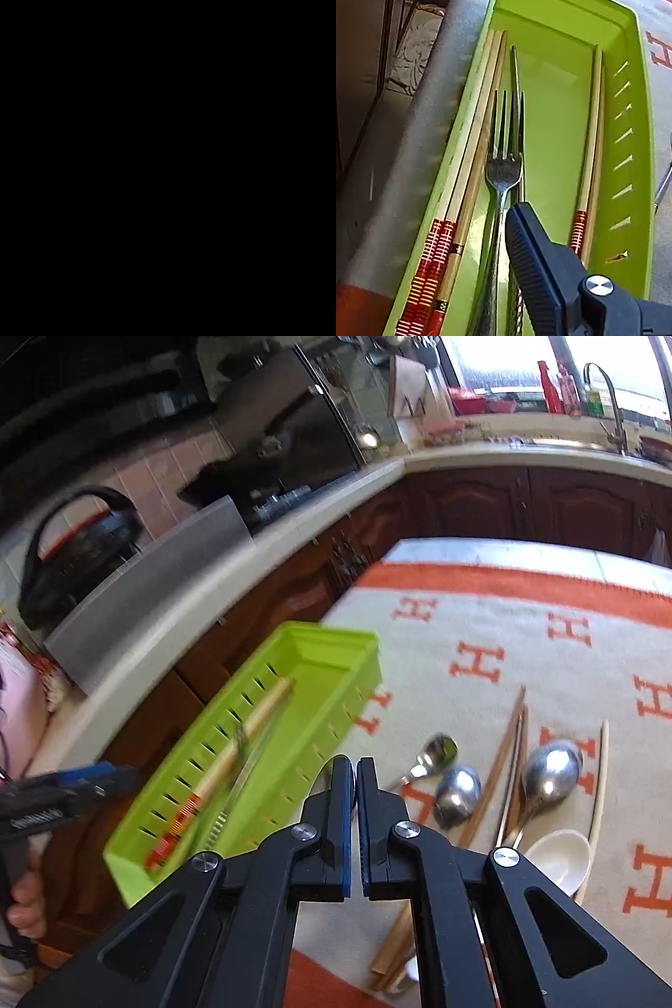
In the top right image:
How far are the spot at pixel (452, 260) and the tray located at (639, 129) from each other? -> approx. 13.8 centimeters
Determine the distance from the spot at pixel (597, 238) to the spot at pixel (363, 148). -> approx. 71.9 centimeters
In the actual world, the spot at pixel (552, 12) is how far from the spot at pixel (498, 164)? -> approx. 14.3 centimeters
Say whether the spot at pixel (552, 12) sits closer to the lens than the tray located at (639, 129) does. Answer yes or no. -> no
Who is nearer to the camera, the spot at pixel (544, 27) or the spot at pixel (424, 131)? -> the spot at pixel (424, 131)
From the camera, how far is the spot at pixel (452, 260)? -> approx. 18.9 centimeters
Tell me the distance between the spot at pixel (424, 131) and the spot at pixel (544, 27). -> approx. 14.4 centimeters
